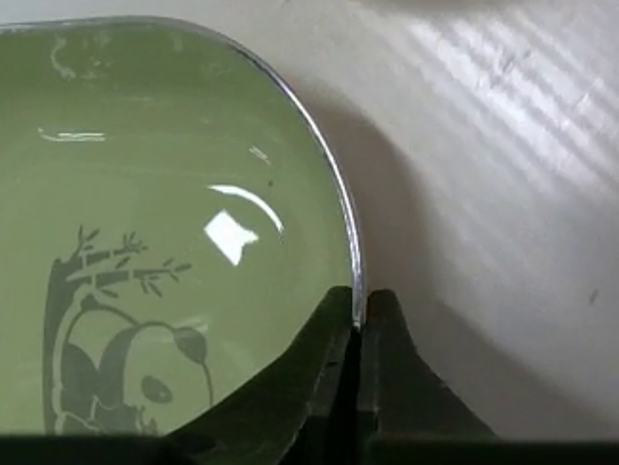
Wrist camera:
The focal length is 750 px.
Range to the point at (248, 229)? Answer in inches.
6.4 inches.
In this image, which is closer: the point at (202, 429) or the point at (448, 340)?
The point at (202, 429).
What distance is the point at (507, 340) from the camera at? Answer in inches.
5.5 inches.
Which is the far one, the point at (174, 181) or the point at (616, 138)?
The point at (174, 181).
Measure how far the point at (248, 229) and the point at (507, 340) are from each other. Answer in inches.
2.3 inches.
